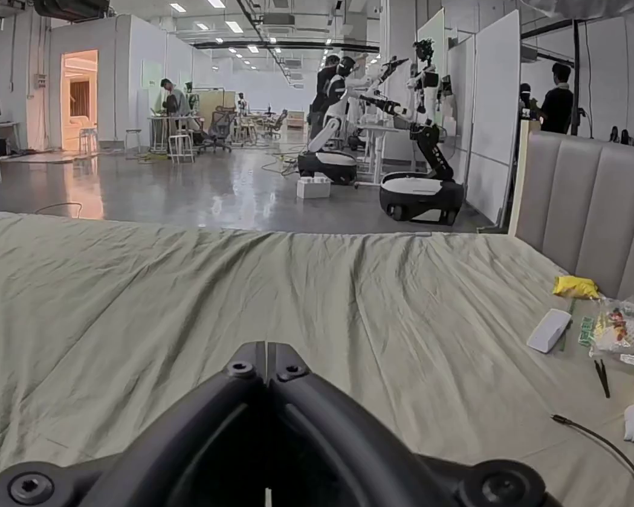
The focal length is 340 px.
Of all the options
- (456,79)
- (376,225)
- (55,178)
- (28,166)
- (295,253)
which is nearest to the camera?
(295,253)

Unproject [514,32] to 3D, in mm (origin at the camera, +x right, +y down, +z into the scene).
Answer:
(1601, -1597, 2010)

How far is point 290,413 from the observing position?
0.08 meters

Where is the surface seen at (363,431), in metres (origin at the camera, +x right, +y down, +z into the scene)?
(0.011, 0.040, 0.072)

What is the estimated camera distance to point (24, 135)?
194.34 inches

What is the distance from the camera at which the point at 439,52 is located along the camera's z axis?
329.3 centimetres

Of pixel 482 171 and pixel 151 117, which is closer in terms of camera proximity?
pixel 482 171

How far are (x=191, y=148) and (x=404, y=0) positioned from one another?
4.54 meters

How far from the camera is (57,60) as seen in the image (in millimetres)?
5046

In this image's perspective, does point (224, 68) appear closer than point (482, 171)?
No

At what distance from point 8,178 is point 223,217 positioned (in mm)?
3918

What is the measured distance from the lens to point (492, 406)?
0.42 m

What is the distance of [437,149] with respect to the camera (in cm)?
273.2

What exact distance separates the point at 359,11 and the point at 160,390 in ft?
25.39

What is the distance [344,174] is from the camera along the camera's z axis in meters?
3.98

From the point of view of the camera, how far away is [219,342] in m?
0.51

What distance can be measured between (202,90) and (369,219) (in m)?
4.88

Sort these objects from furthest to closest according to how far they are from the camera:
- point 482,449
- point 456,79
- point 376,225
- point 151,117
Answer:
point 151,117 > point 456,79 > point 376,225 > point 482,449

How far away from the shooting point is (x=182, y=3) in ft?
19.05

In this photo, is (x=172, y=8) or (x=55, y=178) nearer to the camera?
(x=55, y=178)

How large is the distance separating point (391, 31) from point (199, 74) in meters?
4.08

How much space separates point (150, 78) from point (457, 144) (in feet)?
20.44

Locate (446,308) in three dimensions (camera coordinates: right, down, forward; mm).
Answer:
(257, 113, 654)
